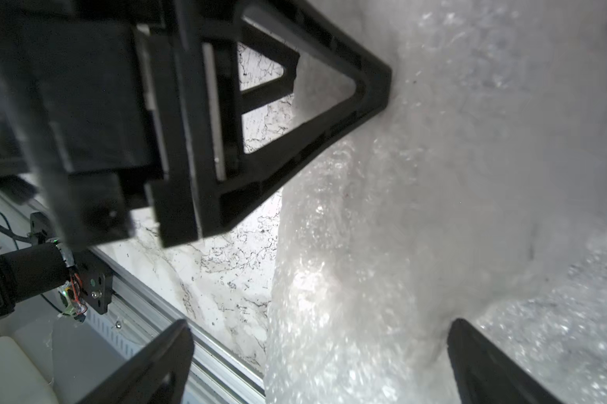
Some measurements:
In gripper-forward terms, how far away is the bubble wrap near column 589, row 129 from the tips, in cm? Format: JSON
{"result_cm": 7.4}
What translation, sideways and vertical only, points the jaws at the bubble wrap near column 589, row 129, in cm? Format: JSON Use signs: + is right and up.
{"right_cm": 14.0, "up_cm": 5.2}
